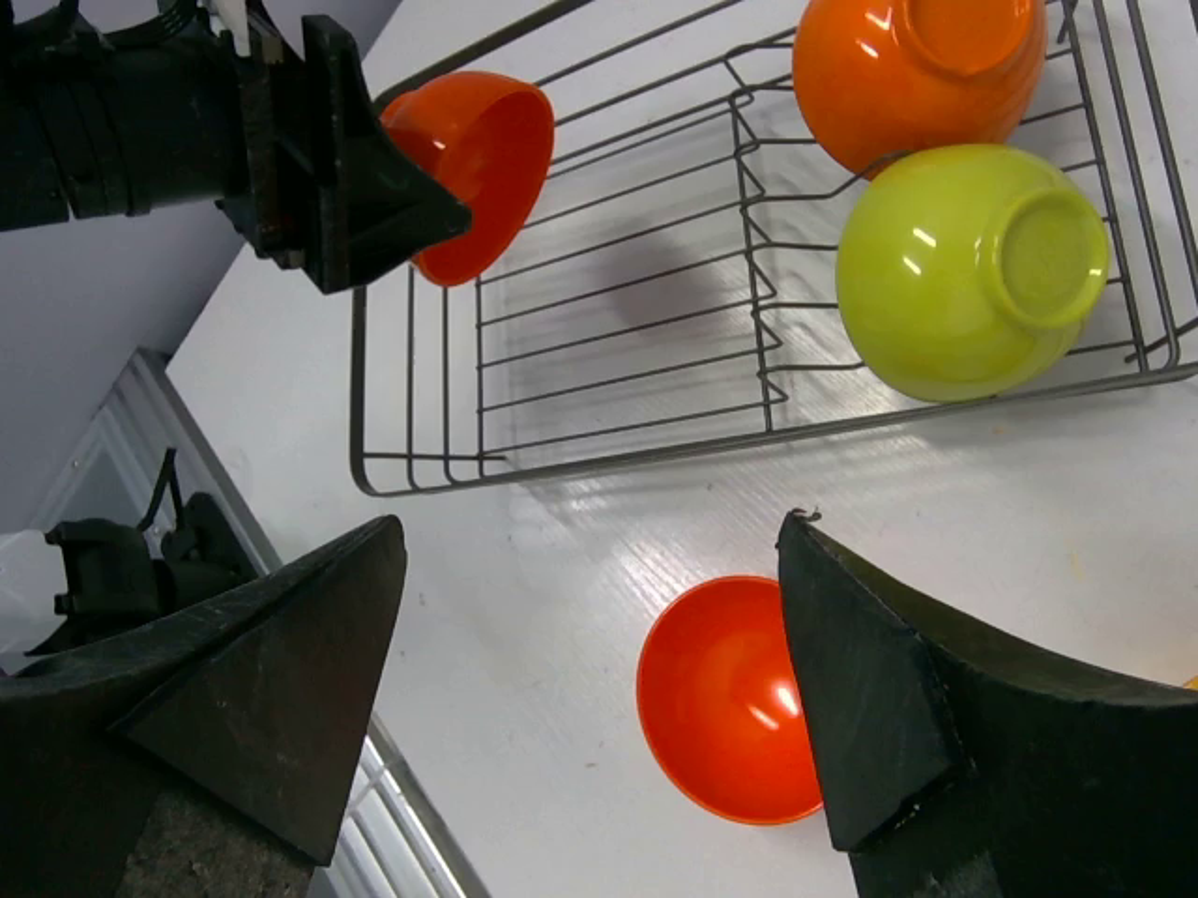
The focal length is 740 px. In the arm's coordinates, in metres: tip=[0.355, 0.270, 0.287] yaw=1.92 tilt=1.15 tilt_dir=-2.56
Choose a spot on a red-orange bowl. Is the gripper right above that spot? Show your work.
Red-orange bowl: pixel (476, 130)
Spot straight below the gripper: (848, 580)
Gap right in the image ≈ -0.132 m
Gap up in the image ≈ 0.212 m
Image right, in the arm's axes = (cos(yaw), sin(yaw)) = (cos(1.92), sin(1.92)) = (-0.342, 0.940)
Image up, in the arm's axes = (-sin(yaw), cos(yaw)) = (-0.940, -0.342)
Move = gap right × image right + gap up × image up = -0.132 × (-0.342, 0.940) + 0.212 × (-0.940, -0.342) = (-0.154, -0.197) m
Target = tip + move = (0.355, 0.270) + (-0.154, -0.197) = (0.201, 0.073) m
Distance to move = √((-0.154)² + (-0.197)²) = 0.250 m
Lined up (within 0.02 m)? 0.250 ≥ 0.02, so no
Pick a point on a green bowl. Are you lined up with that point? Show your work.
Green bowl: pixel (976, 253)
Spot straight below the gripper: (848, 580)
Gap right in the image ≈ 0.076 m
Gap up in the image ≈ 0.113 m
Image right, in the arm's axes = (cos(yaw), sin(yaw)) = (cos(1.92), sin(1.92)) = (-0.342, 0.940)
Image up, in the arm's axes = (-sin(yaw), cos(yaw)) = (-0.940, -0.342)
Move = gap right × image right + gap up × image up = 0.076 × (-0.342, 0.940) + 0.113 × (-0.940, -0.342) = (-0.132, 0.033) m
Target = tip + move = (0.355, 0.270) + (-0.132, 0.033) = (0.223, 0.303) m
Distance to move = √((-0.132)² + 0.033²) = 0.136 m
Lined up (within 0.02 m)? 0.136 ≥ 0.02, so no
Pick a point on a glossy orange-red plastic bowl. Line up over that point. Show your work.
Glossy orange-red plastic bowl: pixel (717, 693)
Spot straight below the gripper: (848, 580)
Gap right in the image ≈ -0.066 m
Gap up in the image ≈ -0.058 m
Image right, in the arm's axes = (cos(yaw), sin(yaw)) = (cos(1.92), sin(1.92)) = (-0.342, 0.940)
Image up, in the arm's axes = (-sin(yaw), cos(yaw)) = (-0.940, -0.342)
Move = gap right × image right + gap up × image up = -0.066 × (-0.342, 0.940) + (-0.058) × (-0.940, -0.342) = (0.077, -0.042) m
Target = tip + move = (0.355, 0.270) + (0.077, -0.042) = (0.432, 0.228) m
Distance to move = √(0.077² + (-0.042)²) = 0.088 m
Already lined up (within 0.02 m)? 0.088 ≥ 0.02, so no
